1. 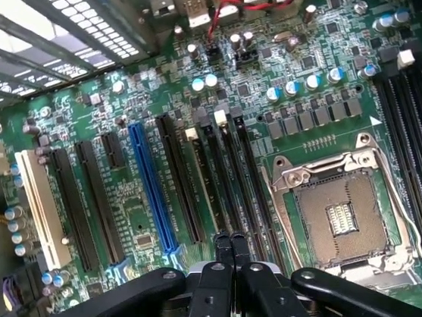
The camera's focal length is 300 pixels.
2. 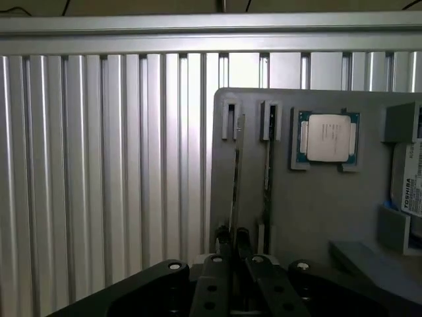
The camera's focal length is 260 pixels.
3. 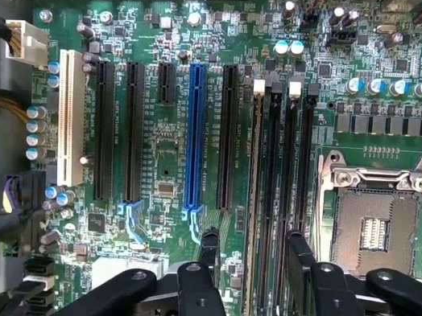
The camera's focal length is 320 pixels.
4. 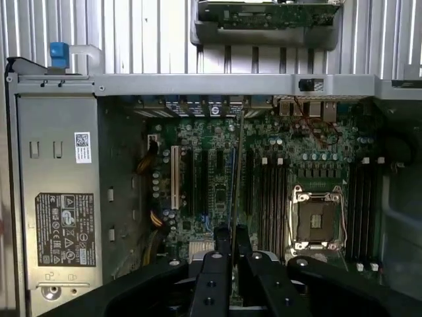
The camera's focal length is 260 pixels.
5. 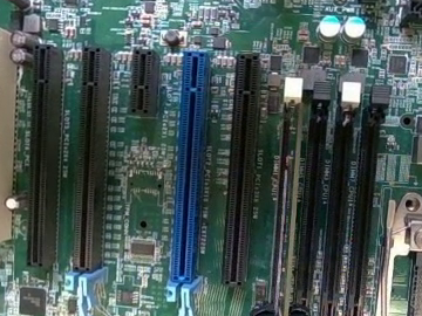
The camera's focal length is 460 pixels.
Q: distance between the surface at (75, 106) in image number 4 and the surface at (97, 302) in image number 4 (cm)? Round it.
18 centimetres
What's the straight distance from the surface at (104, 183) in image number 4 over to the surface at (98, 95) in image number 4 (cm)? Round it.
8 centimetres
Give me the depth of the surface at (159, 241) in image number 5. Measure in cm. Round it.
19 centimetres
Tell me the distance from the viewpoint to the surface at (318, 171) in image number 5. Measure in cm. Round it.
18 centimetres
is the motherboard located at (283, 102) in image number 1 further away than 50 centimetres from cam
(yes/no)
no
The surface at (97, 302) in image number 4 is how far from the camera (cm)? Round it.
8 centimetres
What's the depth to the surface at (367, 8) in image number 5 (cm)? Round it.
18 centimetres
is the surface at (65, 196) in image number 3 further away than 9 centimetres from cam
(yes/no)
yes
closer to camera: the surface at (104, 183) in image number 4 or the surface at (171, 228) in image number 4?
the surface at (104, 183) in image number 4
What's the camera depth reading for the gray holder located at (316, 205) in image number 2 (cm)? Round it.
24 centimetres
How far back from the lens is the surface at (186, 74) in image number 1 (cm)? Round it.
21 centimetres
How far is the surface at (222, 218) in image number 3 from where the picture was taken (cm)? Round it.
21 centimetres
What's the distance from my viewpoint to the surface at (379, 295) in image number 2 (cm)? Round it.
8 centimetres
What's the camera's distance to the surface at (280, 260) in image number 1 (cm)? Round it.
20 centimetres
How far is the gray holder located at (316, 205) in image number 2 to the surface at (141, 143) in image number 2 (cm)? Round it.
18 centimetres
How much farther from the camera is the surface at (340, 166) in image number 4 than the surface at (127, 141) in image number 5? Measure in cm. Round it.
17 centimetres
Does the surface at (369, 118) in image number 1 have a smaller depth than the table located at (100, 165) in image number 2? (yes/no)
yes
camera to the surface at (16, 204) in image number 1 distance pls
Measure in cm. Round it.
22 centimetres
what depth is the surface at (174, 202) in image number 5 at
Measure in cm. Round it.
19 centimetres
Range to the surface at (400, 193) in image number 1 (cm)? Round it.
19 centimetres
